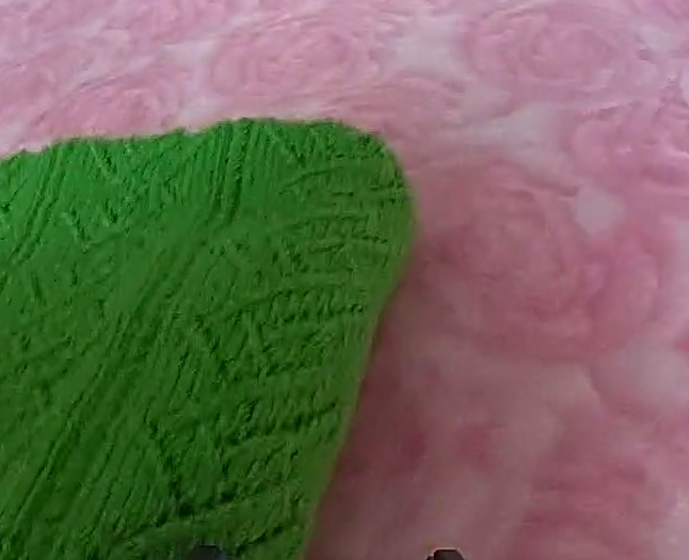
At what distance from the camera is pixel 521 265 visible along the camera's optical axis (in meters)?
0.29

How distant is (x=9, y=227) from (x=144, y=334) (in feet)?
0.30

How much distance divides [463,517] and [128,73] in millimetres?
375

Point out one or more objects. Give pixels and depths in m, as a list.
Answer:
- green knitted garment (105, 386): 0.208 m

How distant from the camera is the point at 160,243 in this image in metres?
0.23

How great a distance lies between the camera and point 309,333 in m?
0.22

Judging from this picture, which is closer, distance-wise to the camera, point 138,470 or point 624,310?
point 138,470

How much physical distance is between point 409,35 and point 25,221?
0.851 feet

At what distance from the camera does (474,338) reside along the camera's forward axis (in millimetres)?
268

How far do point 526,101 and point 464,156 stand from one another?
0.05 meters

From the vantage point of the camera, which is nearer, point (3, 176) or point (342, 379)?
point (342, 379)

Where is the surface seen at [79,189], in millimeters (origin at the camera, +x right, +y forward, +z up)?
(-95, 277, 35)

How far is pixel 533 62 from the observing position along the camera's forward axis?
1.309 feet

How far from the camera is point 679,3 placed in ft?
1.39

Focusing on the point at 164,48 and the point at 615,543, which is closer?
the point at 615,543

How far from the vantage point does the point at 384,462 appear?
0.24 m

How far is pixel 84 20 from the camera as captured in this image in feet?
1.93

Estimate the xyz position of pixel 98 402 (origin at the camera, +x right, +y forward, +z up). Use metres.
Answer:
(-0.066, 0.205, -0.032)
